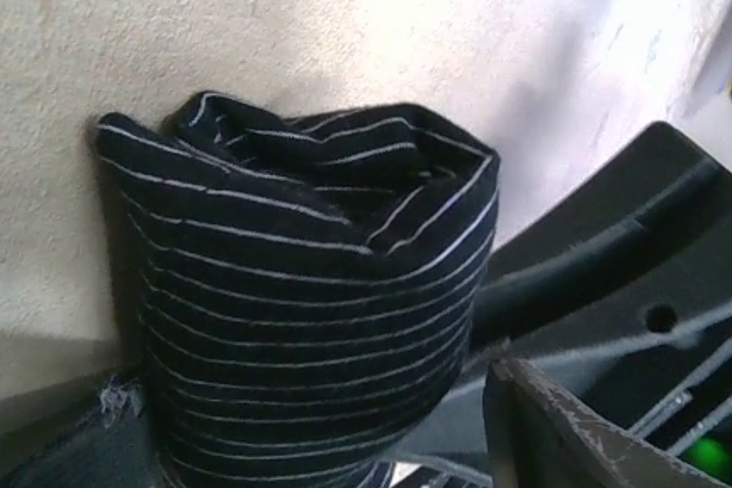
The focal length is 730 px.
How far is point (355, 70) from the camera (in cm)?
15.9
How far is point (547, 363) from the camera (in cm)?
17.4
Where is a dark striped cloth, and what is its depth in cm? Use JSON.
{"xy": [313, 220], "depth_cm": 10.6}
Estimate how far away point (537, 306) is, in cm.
19.3
